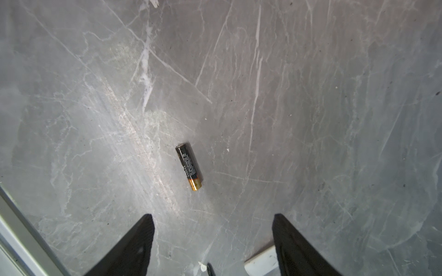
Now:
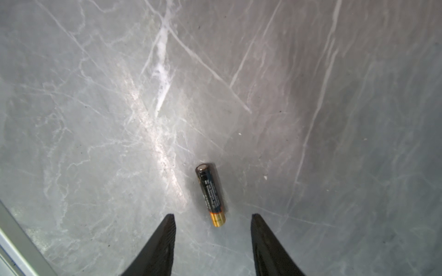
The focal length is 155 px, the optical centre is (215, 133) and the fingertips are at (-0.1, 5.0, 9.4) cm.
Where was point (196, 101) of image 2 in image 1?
[172, 97]
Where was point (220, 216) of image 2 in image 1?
[197, 181]
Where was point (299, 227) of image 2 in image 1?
[257, 186]
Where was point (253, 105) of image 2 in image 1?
[212, 97]
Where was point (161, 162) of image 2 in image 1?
[149, 146]
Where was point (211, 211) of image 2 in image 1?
[190, 178]
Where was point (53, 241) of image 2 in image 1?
[57, 227]
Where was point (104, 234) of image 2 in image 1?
[104, 213]
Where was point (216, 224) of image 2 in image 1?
[194, 189]
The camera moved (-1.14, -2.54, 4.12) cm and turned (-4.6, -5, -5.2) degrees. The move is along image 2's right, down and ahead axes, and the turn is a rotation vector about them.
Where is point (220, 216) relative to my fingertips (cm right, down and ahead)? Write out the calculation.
In image 1: (197, 181)
Lens distortion: small
With the camera's turn undone = (197, 181) rotated by (4.6, 5, 5.2) degrees = (207, 166)
Parallax in y = 166 - 216 = -50 px
Pixels from centre = 166 - 133 = 33 px
Depth = (focal length × move down - pixels from centre × move ahead) / parallax = (155 × (-2.54) - 33 × 4.12) / (-50) = (-393.7 - 135.96) / (-50) = -529.66 / (-50) = 10.6 cm
Right of the camera ≈ 0.4 cm
Down from the camera ≈ 5.3 cm
From the fingertips = (right, down, depth) - fingertips = (0.4, 5.3, 10.6) - (-0.1, 5.0, 9.4) = (0.5, 0.3, 1.2) cm
Between the fingers? maybe
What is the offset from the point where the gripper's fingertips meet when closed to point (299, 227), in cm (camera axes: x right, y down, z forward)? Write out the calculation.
In image 1: (257, 186)
Lens distortion: small
With the camera's turn undone = (257, 186) rotated by (4.6, 5, 5.2) degrees = (266, 178)
Parallax in y = 178 - 227 = -49 px
Pixels from centre = 178 - 133 = 45 px
Depth = (focal length × move down - pixels from centre × move ahead) / parallax = (155 × (-2.54) - 45 × 4.12) / (-49) = (-393.7 - 185.4) / (-49) = -579.1 / (-49) = 11.8 cm
Right of the camera ≈ 6.4 cm
Down from the camera ≈ 6.7 cm
From the fingertips = (right, down, depth) - fingertips = (6.4, 6.7, 11.8) - (-0.1, 5.0, 9.4) = (6.5, 1.7, 2.4) cm
Between the fingers? no
